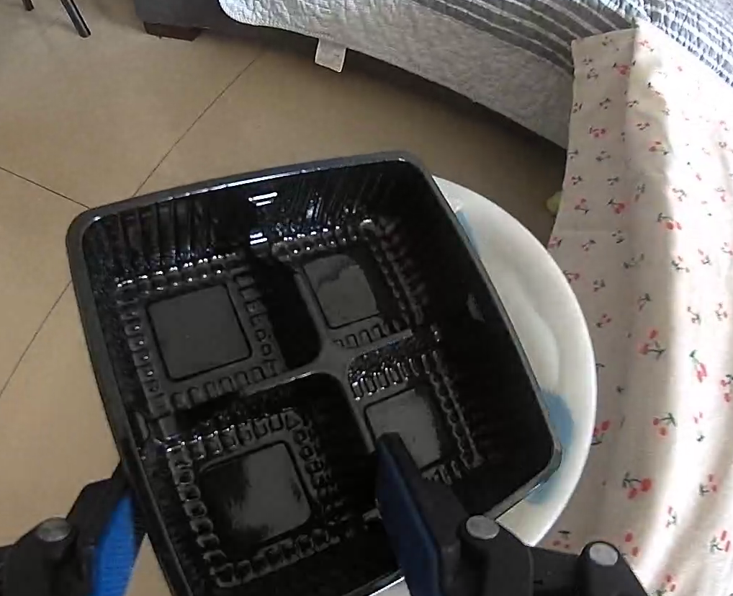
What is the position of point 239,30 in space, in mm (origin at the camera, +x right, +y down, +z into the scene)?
(-181, -444, 613)

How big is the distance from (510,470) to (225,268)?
0.108 metres

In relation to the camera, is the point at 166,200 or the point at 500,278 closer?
the point at 166,200

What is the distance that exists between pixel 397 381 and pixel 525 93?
516 mm

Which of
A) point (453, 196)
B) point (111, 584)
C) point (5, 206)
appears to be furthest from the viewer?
point (5, 206)

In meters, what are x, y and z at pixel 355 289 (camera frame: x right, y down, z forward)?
(-0.004, -0.003, 0.143)

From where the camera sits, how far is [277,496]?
110 millimetres

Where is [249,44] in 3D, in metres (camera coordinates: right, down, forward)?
(-0.184, -0.461, 0.687)

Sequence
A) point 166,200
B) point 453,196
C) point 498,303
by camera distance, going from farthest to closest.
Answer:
point 453,196 > point 498,303 > point 166,200

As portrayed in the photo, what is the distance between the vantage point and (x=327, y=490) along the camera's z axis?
4.53 inches

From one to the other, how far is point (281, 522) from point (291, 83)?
68.1 centimetres

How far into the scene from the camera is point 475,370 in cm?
13.9

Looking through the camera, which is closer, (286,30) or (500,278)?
(500,278)

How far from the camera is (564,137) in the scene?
54.0 centimetres

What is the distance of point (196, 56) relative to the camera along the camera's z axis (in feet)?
2.179

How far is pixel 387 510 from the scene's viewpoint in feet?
0.310

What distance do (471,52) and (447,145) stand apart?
164 mm

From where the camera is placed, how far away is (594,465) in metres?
0.202

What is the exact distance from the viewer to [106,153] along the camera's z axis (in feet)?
1.824

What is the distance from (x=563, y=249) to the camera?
0.359 m

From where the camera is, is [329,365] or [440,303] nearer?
[329,365]

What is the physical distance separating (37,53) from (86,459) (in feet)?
2.870

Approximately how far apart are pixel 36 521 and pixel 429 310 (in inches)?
19.54
